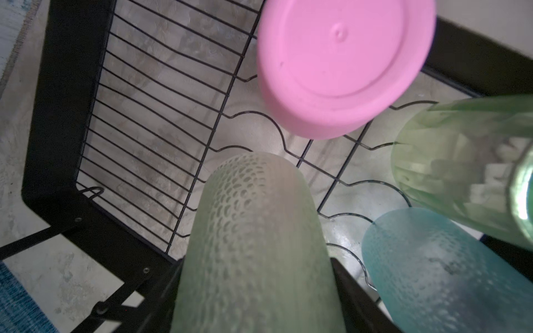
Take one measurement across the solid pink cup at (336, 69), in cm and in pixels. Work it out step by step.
Physical span ~ 5.5 cm
Opposite edges: (257, 69), (419, 69)
Span in the image = 419 - 257 = 162 px
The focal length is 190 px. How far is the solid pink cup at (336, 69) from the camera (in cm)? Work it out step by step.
Distance from the camera = focal length * physical span / span in the image = 190 * 5.5 / 162 = 6.5 cm
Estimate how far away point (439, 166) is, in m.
0.114
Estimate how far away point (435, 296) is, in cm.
9.9
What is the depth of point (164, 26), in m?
0.197
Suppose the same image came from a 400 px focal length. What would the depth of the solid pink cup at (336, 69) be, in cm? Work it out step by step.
Distance from the camera = focal length * physical span / span in the image = 400 * 5.5 / 162 = 13.6 cm
